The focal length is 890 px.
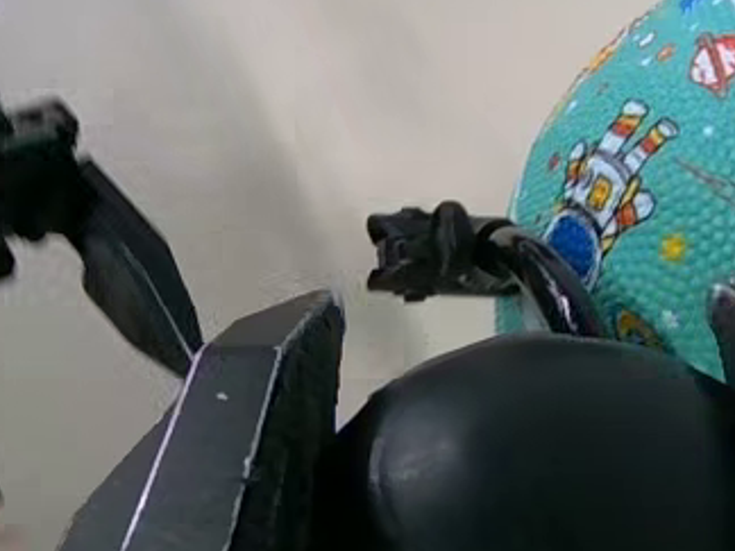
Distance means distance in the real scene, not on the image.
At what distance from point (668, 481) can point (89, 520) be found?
45 mm

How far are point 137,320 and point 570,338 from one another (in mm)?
158

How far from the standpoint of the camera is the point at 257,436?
0.07 metres

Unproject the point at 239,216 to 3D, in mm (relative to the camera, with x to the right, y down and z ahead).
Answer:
(-55, -26, 394)

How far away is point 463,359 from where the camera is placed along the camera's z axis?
87 millimetres

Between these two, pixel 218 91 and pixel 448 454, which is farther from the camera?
pixel 218 91

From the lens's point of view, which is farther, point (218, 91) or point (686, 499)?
point (218, 91)

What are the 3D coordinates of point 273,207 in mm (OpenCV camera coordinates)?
(-41, -30, 396)

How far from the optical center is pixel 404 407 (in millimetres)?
83

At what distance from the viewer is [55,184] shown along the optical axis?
9.53 inches

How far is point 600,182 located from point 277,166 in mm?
271

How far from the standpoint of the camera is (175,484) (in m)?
0.07

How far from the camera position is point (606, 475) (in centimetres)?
7.3

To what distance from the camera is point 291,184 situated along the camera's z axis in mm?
405

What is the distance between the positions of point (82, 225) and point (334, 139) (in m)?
0.20

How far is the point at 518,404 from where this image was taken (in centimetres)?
7.9

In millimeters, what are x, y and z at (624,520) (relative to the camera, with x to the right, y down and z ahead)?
(21, 20, 70)

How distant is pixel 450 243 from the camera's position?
0.464 ft

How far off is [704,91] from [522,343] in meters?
0.09
